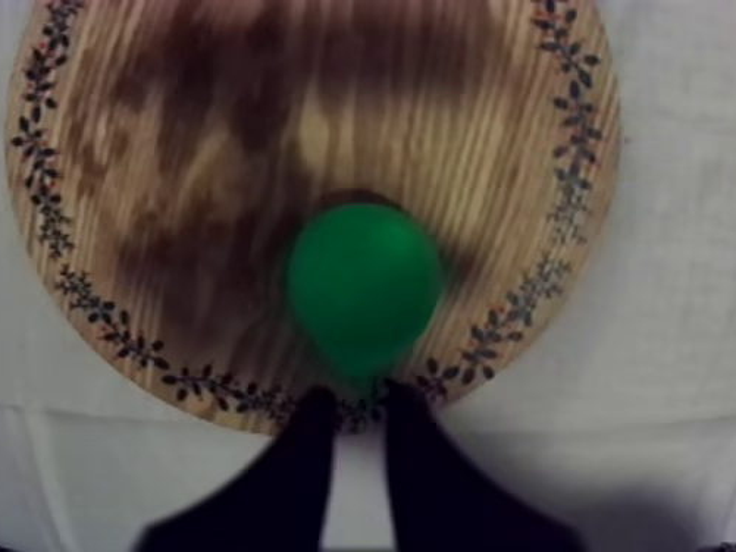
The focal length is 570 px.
the pear @ x=365, y=287–the board @ x=212, y=131 distance: 106 mm.
camera range to the pear @ x=365, y=287: 225 mm.
distance from pixel x=444, y=295 to pixel x=541, y=119: 94 mm.
the board @ x=212, y=131 depth value: 255 mm.
pixel x=531, y=260 to pixel x=282, y=423 dist: 145 mm.
distance from pixel x=122, y=398 to pixel x=137, y=358: 33 mm.
measured depth of pixel x=531, y=260: 259 mm.
